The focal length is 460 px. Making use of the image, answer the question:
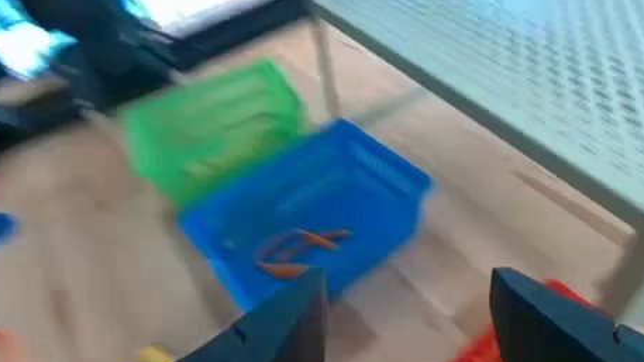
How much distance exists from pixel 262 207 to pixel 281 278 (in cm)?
6.1

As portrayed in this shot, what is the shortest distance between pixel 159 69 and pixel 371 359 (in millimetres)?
451

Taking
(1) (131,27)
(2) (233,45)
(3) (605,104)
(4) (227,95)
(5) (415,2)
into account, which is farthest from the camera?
(2) (233,45)

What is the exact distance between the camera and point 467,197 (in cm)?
37.2

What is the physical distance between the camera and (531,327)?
78mm

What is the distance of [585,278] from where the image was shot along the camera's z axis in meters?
0.297

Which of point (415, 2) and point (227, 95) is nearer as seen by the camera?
point (415, 2)

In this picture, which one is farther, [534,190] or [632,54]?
[534,190]

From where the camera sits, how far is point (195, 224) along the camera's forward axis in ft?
1.112

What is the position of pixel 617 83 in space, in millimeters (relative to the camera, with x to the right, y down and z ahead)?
(158, -52, 229)

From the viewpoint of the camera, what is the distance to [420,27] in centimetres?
30.9

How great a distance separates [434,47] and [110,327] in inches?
12.19

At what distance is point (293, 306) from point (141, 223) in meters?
0.383

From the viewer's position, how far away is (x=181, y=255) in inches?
15.48

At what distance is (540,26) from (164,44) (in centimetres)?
47.2

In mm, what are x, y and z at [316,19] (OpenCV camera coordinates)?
(-3, -134, 387)

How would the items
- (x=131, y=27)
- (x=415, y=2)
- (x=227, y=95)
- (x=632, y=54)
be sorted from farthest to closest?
(x=131, y=27), (x=227, y=95), (x=415, y=2), (x=632, y=54)

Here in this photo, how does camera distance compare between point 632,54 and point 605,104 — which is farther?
point 632,54

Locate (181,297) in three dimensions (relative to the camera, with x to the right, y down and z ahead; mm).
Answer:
(-108, 91, 362)

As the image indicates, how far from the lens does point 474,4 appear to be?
1.039 feet

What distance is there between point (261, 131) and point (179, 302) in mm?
159

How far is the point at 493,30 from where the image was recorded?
0.289 meters

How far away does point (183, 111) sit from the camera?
0.487 m
